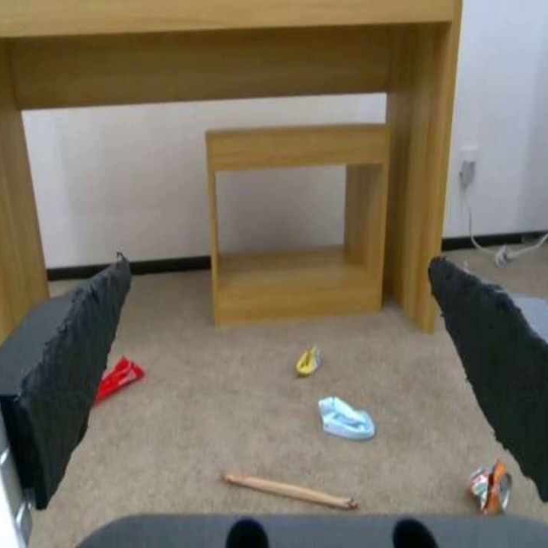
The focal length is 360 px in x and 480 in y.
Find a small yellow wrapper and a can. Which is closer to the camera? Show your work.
Small yellow wrapper: at (310, 361), depth ≈ 100.2 cm
Can: at (489, 487), depth ≈ 62.3 cm
Depths: 62.3 < 100.2
Answer: can
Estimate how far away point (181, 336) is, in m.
1.196
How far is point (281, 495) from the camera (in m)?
0.682
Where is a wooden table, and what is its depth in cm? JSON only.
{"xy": [191, 62], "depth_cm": 124.3}
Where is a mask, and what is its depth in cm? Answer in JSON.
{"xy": [344, 418], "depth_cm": 79.7}
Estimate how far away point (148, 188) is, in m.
1.610
